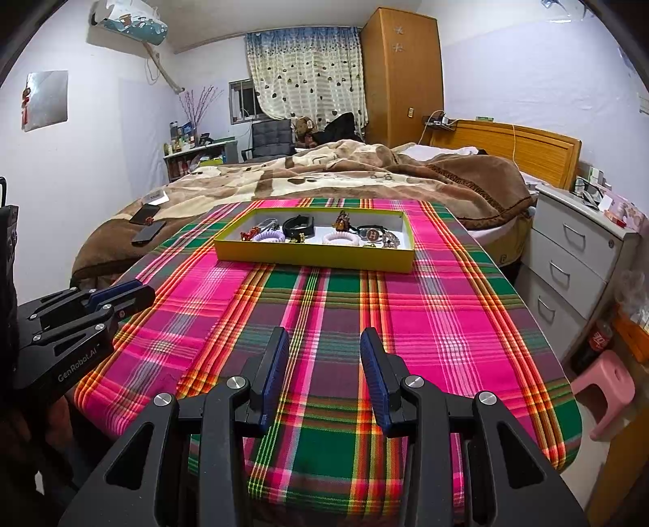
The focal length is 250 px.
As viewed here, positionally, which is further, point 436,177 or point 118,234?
point 436,177

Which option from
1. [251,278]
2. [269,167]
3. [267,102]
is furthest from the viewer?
[267,102]

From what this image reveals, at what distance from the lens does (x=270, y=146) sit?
242.7cm

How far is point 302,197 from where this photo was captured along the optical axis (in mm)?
832

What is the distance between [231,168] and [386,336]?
1703 mm

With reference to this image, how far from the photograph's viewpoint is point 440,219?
46.6 centimetres

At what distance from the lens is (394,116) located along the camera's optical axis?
1.793 metres

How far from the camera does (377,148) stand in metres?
1.422

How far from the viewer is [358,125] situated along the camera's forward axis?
245.7cm

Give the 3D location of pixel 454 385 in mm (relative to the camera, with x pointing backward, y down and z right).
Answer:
(-165, 91, 105)

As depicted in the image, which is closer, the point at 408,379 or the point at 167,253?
the point at 408,379

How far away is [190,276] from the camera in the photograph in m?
0.322

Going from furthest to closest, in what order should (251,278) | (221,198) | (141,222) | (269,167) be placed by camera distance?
(269,167)
(221,198)
(141,222)
(251,278)

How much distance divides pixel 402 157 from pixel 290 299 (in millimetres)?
1527

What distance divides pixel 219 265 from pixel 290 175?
91.4cm

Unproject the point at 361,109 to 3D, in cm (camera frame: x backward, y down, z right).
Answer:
(-232.8, -180.9, 42.8)

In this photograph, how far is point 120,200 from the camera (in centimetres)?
144.7

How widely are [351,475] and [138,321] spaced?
0.917 ft

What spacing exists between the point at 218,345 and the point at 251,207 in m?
0.438

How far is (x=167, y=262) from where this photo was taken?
36.3 cm

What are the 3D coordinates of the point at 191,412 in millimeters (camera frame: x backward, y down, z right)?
(-64, 46, -43)

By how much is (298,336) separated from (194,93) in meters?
3.206
